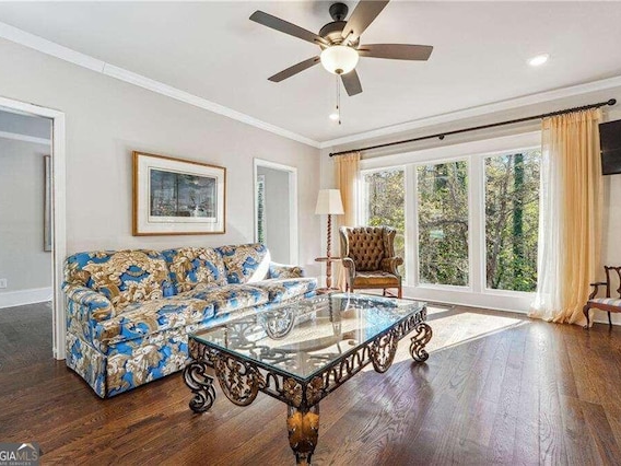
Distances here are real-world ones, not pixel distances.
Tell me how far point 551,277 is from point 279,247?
4227mm

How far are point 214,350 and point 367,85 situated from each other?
9.66 ft

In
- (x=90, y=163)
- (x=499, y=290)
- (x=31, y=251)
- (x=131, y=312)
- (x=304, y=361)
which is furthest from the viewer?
(x=31, y=251)

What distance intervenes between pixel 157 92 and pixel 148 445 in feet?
10.2

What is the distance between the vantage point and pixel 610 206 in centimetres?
327

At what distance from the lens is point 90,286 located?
2517 millimetres

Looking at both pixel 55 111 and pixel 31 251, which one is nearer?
pixel 55 111

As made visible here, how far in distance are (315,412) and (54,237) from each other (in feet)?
8.50

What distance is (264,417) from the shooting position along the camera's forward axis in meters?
1.83

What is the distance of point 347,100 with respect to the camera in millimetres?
3702

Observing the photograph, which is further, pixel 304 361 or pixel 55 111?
pixel 55 111

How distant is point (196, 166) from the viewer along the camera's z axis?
3605 mm

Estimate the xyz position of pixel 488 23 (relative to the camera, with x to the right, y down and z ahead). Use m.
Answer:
(1.31, -1.54, 2.30)

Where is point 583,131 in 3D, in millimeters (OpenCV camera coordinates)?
(2894, -1071, 3292)

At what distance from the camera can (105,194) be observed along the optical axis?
2958 millimetres

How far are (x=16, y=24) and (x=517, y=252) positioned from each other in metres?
5.26

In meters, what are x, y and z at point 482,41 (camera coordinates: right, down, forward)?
(1.39, -1.54, 2.52)

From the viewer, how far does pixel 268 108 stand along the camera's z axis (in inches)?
156

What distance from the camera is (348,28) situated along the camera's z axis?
191cm

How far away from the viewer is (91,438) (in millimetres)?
1661

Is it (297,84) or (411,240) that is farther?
(411,240)

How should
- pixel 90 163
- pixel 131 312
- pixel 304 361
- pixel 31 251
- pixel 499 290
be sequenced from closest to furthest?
pixel 304 361 < pixel 131 312 < pixel 90 163 < pixel 499 290 < pixel 31 251

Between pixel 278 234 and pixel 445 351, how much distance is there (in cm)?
402
